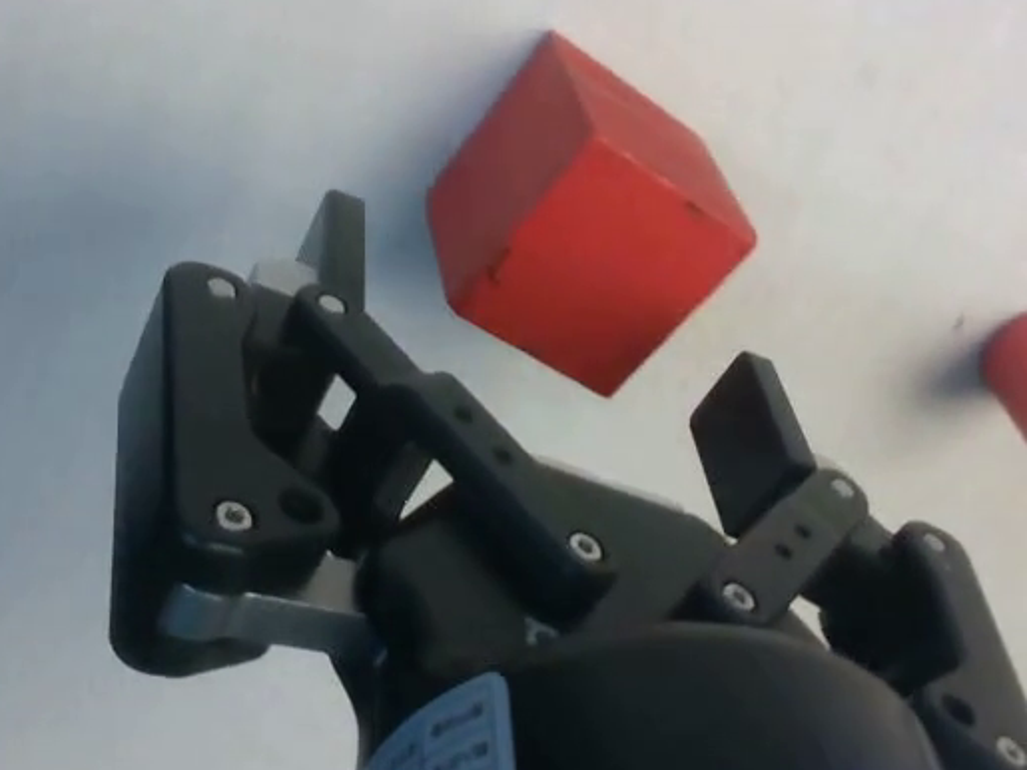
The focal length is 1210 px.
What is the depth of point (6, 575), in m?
0.380
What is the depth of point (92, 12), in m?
0.269
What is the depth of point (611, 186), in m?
0.248
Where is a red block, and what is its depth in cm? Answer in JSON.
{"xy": [585, 222], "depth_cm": 25.4}
